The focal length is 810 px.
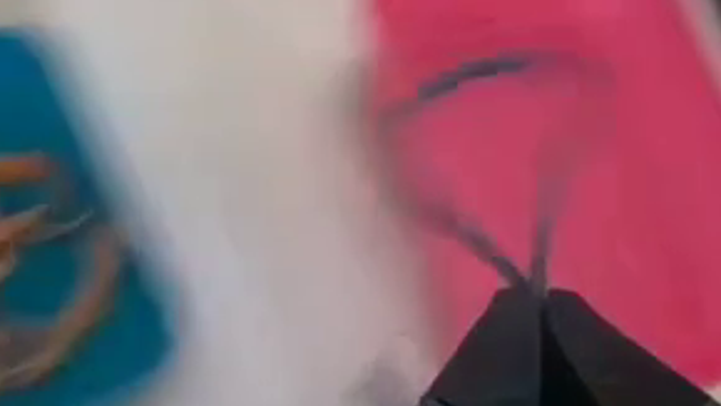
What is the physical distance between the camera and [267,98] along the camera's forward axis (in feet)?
1.14

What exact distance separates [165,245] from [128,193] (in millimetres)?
26

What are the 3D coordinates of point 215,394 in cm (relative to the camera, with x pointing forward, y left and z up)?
(31.1, 5.3, -7.1)

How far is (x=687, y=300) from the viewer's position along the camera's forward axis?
332 mm

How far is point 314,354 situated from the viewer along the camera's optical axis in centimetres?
31.8

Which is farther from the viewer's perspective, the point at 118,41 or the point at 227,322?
the point at 118,41

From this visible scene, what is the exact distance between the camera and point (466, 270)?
33.1 centimetres

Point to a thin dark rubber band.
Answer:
(495, 150)

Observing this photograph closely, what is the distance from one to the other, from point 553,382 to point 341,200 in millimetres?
255

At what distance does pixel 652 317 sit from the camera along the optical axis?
1.085 ft

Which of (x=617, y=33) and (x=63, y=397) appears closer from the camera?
(x=63, y=397)

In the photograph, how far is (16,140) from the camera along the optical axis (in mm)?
322

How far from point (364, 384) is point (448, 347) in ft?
0.12

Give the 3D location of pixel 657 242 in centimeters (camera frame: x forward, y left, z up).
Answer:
(34.0, -13.0, -1.7)

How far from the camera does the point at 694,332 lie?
0.33 m

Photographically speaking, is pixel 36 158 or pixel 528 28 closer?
pixel 36 158

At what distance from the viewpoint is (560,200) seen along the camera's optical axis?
0.34 meters
